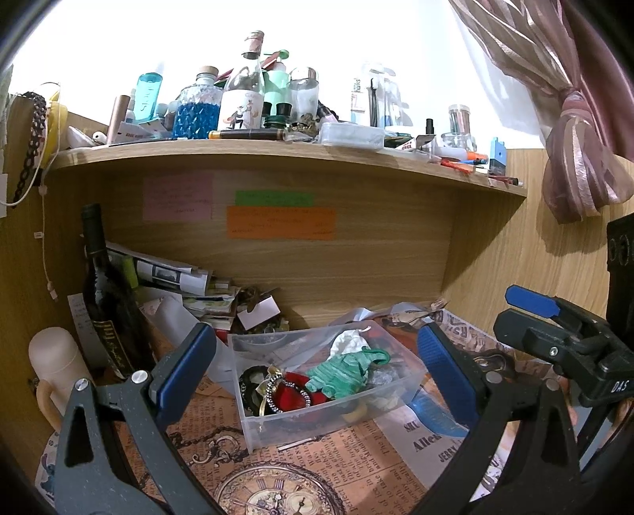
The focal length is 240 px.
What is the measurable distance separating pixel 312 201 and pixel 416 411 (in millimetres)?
408

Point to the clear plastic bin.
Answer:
[253,420]

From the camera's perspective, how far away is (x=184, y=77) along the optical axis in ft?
1.069

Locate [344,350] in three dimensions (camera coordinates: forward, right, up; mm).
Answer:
(361, 43, -147)

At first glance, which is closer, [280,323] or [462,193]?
[280,323]

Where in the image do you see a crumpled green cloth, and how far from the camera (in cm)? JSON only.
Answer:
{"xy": [340, 372], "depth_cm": 28.2}

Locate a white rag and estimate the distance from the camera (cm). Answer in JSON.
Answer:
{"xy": [348, 341], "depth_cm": 38.6}

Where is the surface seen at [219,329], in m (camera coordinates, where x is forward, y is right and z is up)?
(0.366, -0.160, -0.120)

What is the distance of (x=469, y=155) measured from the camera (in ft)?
1.030

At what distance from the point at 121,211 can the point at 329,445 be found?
532 mm

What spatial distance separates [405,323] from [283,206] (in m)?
0.413

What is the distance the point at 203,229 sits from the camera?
421mm

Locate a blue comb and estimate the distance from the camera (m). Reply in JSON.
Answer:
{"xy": [432, 416], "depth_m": 0.270}

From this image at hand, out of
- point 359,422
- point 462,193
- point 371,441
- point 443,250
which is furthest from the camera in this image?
point 443,250

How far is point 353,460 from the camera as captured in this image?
0.696 feet

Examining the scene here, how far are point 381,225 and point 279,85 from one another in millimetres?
341

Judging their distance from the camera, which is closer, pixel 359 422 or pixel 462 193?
pixel 359 422

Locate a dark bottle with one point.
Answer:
(107, 301)

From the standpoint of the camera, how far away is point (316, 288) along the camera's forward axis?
0.509 metres

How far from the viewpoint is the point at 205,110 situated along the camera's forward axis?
225 millimetres

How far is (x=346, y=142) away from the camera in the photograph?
0.216m

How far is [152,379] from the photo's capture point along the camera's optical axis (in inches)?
2.45
